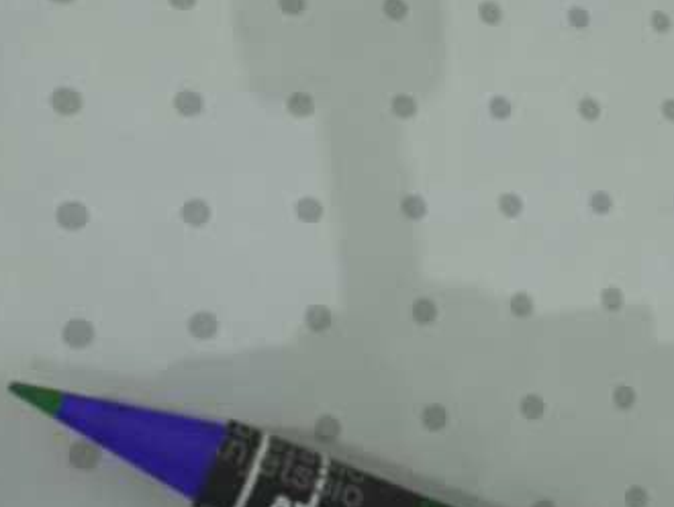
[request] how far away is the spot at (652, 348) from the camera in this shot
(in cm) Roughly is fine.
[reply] Approximately 14 cm
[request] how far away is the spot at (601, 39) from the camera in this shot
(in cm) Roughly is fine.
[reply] Approximately 16 cm
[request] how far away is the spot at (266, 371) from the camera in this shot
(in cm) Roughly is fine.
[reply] Approximately 13 cm
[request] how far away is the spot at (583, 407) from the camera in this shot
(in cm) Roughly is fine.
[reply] Approximately 14 cm
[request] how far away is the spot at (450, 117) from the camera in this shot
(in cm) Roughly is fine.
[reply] Approximately 15 cm
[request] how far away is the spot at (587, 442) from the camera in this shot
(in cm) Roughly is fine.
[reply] Approximately 14 cm
